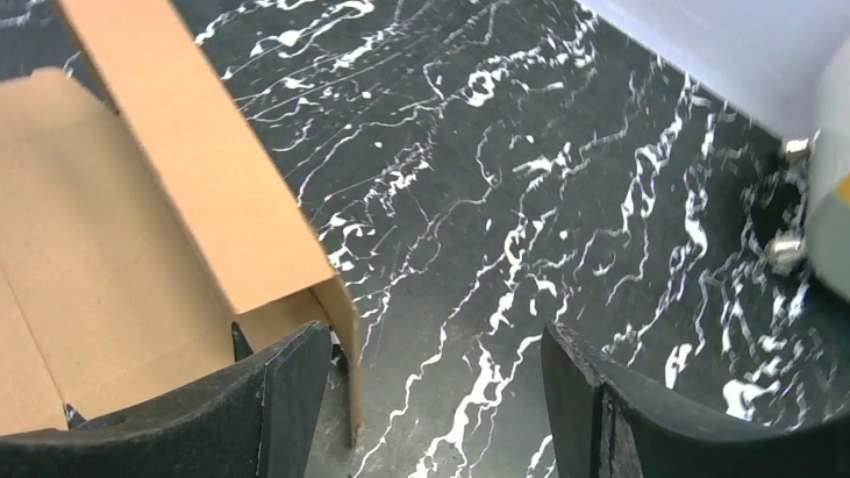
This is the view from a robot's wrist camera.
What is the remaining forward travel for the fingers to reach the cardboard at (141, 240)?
13.3 centimetres more.

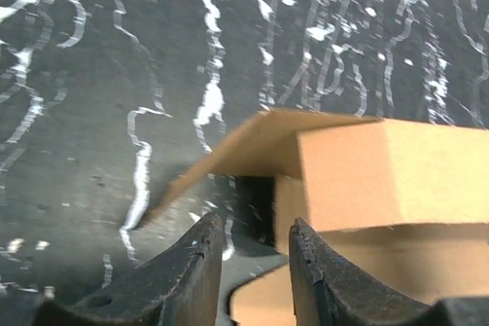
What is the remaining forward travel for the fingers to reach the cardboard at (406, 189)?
2.8 centimetres more.

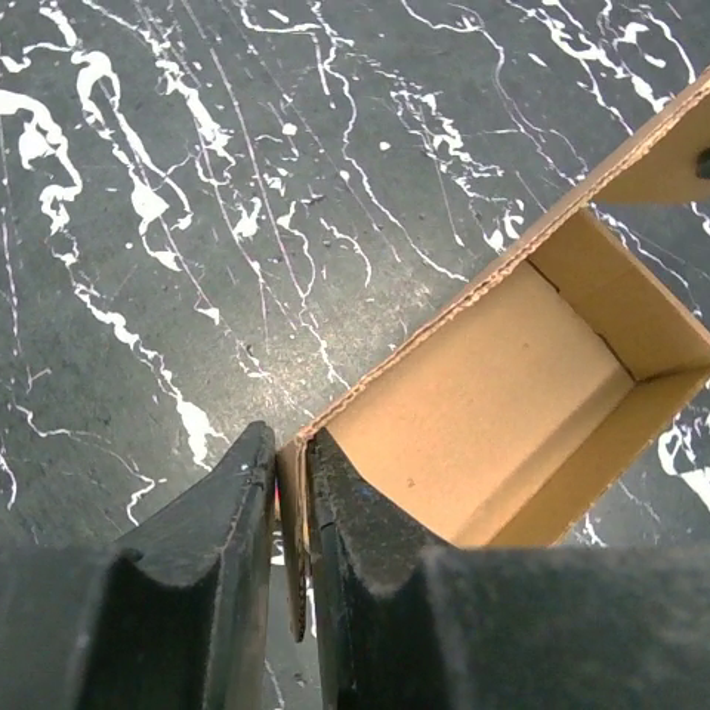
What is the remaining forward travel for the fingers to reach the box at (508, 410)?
9.3 centimetres more.

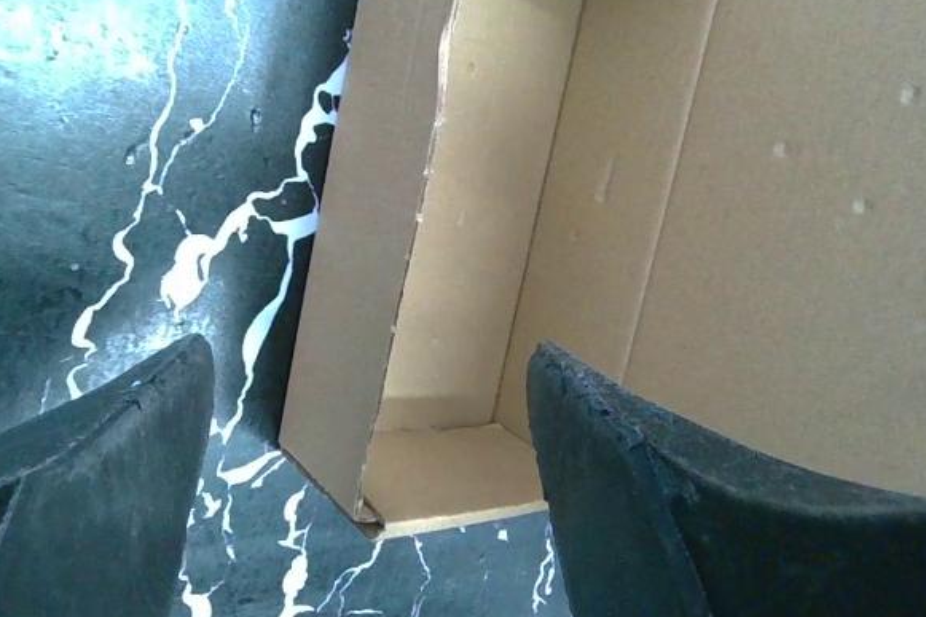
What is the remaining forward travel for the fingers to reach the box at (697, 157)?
7.3 centimetres more.

